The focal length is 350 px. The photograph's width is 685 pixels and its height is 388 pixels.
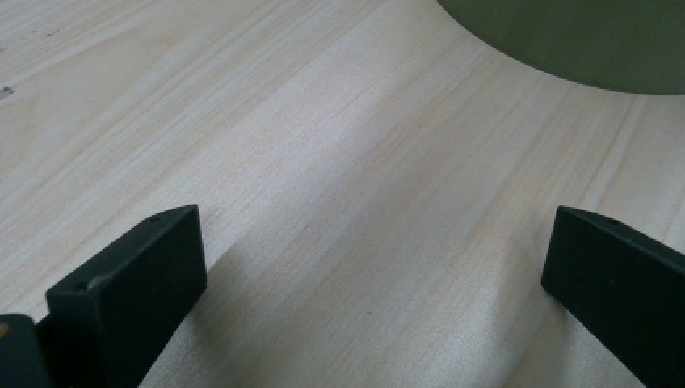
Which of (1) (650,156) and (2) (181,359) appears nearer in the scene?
(2) (181,359)

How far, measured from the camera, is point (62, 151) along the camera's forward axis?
118 millimetres

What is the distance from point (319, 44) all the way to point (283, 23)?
0.065 ft

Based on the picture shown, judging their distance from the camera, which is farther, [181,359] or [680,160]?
[680,160]

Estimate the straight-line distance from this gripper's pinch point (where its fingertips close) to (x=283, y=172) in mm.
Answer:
33

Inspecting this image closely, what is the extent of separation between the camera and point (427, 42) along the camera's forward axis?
0.142m

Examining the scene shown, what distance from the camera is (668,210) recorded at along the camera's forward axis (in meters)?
0.110

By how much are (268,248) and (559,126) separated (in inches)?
4.30

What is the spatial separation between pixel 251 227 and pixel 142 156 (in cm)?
4.7

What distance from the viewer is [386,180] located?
0.374ft

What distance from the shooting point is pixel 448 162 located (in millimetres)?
117

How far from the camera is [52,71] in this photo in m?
0.135

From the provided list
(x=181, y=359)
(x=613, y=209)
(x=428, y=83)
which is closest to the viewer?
(x=181, y=359)

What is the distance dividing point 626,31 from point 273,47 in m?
0.123

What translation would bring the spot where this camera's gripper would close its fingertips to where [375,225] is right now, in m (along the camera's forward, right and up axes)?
(-0.006, 0.000, -0.003)

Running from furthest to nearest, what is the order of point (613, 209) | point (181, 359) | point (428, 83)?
point (428, 83) → point (613, 209) → point (181, 359)

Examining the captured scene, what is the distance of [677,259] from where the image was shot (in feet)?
0.201

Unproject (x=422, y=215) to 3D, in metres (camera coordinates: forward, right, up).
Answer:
(0.108, 0.025, -0.007)

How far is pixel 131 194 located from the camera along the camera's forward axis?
0.111 m

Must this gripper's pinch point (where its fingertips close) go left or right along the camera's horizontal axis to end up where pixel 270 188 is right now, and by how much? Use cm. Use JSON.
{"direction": "left", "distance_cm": 3.3}

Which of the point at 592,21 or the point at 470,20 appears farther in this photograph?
the point at 470,20

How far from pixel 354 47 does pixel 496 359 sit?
11.9 cm

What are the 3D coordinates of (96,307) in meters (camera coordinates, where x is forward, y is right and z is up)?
(0.051, -0.036, -0.017)

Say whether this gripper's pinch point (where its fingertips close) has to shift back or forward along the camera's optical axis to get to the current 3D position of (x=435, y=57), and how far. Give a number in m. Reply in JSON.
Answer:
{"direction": "forward", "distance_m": 0.026}

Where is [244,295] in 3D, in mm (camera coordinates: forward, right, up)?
(98, -27, -28)

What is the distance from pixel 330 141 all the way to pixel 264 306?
5.7cm

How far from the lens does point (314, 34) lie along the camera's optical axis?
5.66 inches
